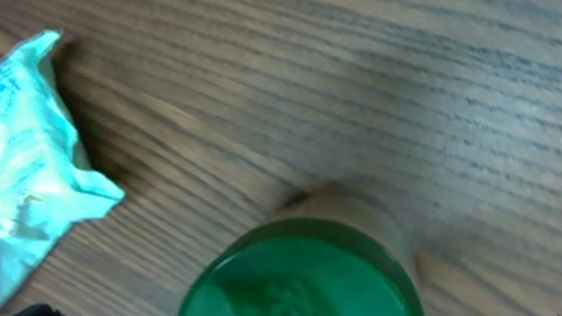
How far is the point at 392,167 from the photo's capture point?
19.6 cm

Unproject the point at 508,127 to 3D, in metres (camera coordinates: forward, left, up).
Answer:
(0.185, -0.089, 0.012)

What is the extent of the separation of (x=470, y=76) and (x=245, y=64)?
0.092 meters

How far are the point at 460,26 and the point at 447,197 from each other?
0.068 metres

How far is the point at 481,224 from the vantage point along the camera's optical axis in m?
0.188

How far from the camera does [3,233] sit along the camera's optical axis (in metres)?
0.194

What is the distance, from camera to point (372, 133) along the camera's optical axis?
7.75 inches

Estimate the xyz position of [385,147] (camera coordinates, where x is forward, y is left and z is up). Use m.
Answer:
(0.196, -0.043, 0.004)

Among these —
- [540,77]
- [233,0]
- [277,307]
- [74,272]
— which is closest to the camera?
[277,307]

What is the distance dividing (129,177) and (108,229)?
0.025m

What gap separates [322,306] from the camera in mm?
114

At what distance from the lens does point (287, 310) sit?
115 mm

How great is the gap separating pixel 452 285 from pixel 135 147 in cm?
14.6

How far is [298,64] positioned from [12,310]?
0.174 meters

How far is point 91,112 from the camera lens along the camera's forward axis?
0.224 meters

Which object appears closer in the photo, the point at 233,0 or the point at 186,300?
the point at 186,300

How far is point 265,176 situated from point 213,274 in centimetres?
8.9

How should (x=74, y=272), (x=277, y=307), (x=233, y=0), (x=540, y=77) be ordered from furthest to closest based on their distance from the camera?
(x=74, y=272)
(x=233, y=0)
(x=540, y=77)
(x=277, y=307)

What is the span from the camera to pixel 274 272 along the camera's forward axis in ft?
0.384

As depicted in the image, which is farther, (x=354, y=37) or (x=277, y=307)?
(x=354, y=37)

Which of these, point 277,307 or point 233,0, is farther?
point 233,0

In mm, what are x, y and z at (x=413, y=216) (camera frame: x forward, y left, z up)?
(194, -54, -24)

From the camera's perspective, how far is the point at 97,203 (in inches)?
7.44
